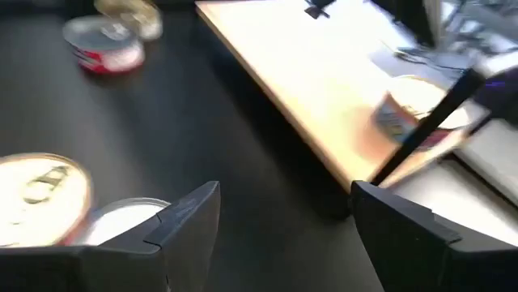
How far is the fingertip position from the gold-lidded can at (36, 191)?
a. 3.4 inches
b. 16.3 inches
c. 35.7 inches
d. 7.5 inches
d
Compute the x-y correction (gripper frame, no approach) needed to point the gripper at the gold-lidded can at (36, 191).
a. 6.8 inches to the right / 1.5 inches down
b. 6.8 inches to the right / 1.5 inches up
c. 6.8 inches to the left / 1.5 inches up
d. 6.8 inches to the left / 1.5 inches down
d
